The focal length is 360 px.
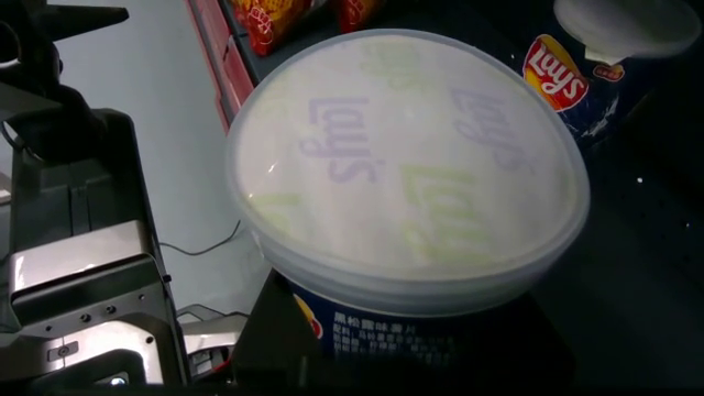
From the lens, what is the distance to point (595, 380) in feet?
0.922

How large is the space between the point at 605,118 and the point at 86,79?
1.978 m

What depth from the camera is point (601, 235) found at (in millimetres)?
348

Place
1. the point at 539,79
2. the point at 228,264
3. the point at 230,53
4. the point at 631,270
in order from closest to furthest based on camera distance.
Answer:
the point at 539,79 → the point at 631,270 → the point at 230,53 → the point at 228,264

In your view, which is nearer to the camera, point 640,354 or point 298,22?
point 640,354

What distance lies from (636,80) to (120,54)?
6.594ft

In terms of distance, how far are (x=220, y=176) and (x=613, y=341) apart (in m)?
1.269

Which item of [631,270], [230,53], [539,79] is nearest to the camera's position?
[539,79]

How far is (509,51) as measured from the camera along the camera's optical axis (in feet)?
1.437

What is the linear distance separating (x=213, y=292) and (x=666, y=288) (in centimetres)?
112.6

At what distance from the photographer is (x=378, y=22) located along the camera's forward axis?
1.696 ft

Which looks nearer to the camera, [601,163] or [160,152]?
[601,163]

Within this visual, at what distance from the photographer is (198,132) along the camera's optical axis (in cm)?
143.4

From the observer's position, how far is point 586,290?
1.042 ft

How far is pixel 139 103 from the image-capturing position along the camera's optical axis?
1514 millimetres

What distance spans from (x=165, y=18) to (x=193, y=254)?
1277 millimetres

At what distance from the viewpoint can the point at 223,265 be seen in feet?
3.927

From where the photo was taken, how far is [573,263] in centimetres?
33.1

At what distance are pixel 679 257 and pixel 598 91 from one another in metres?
0.240

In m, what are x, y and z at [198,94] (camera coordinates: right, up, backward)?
(-0.648, 0.445, -1.530)

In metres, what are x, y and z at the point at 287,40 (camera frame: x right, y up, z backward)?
(-0.085, 0.215, -0.488)

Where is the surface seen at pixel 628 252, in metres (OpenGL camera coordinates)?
(0.264, -0.051, -0.340)

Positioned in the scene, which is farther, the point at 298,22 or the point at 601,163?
the point at 298,22
